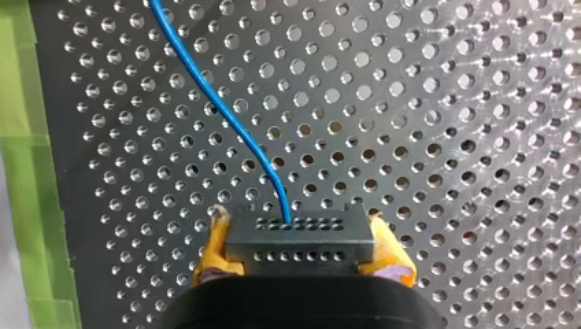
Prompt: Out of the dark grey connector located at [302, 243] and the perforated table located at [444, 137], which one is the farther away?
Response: the perforated table

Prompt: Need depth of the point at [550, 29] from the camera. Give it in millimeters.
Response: 239 millimeters

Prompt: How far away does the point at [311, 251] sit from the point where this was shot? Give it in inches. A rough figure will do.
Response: 5 inches

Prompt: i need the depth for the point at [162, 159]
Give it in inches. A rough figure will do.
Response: 11 inches

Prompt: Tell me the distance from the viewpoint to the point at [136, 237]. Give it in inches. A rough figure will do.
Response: 12 inches

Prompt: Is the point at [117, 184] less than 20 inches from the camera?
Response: yep

